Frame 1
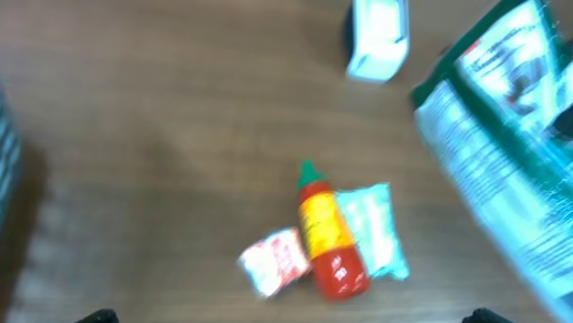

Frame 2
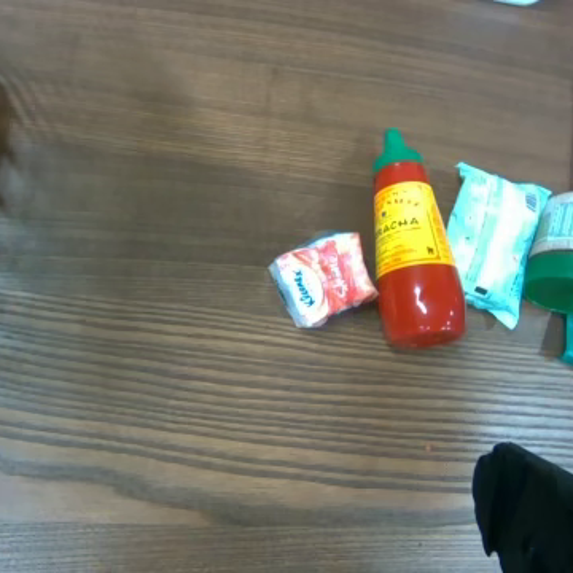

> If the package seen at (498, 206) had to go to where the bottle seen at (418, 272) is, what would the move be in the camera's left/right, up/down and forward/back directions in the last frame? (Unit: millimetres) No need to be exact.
Left: 88 mm, then down: 57 mm, then back: 58 mm.
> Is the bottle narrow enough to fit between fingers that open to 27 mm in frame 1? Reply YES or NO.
NO.
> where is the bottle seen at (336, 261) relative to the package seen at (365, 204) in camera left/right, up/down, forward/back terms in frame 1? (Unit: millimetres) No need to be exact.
Left: 46 mm, then down: 61 mm, then back: 68 mm.
